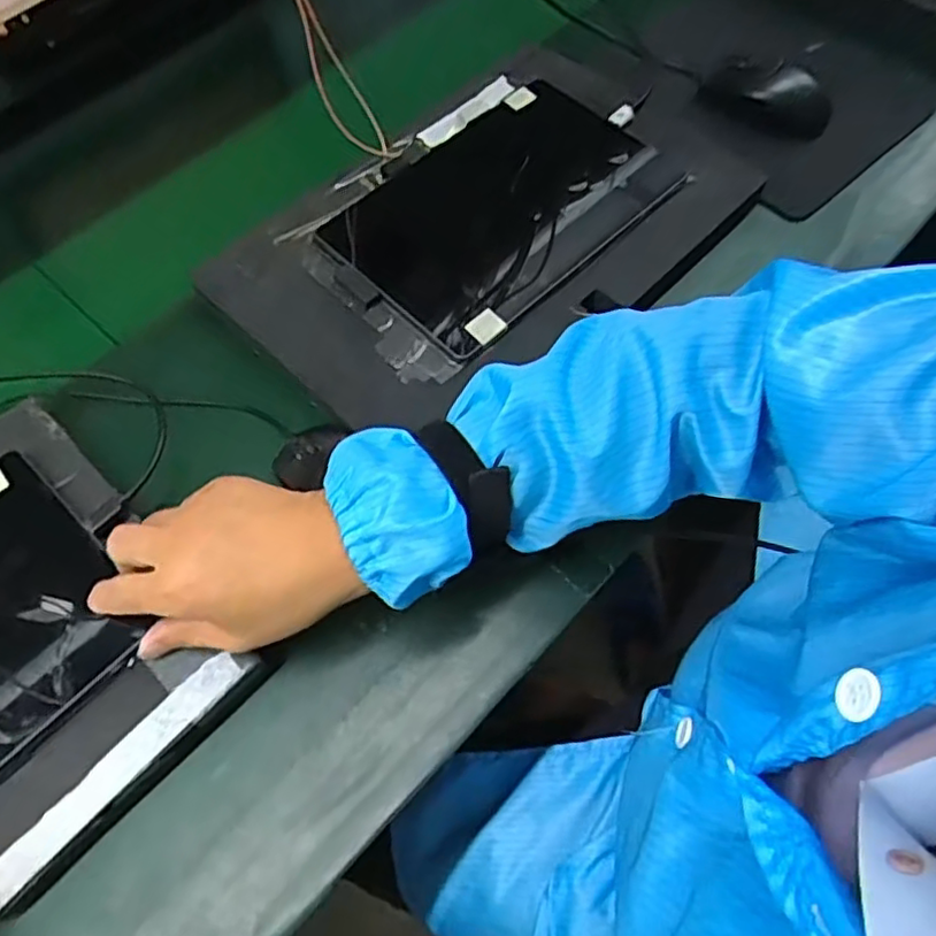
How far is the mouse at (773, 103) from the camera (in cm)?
66.9
